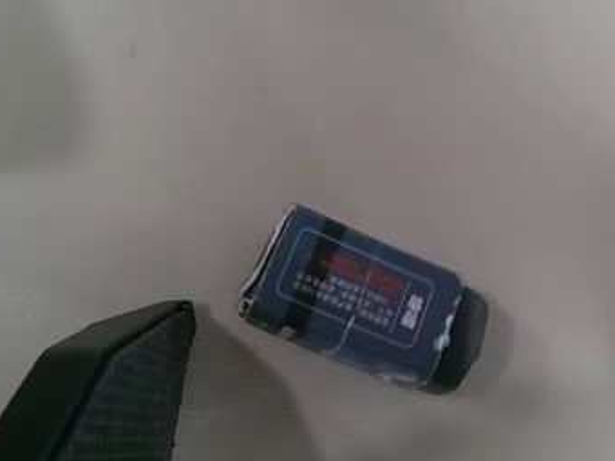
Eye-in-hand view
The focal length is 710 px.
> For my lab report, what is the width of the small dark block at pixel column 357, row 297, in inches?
Around 0.7 inches, I'd say.
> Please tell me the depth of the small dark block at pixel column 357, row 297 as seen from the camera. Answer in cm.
It's about 10.1 centimeters away.
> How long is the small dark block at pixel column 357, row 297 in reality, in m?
About 0.035 meters.
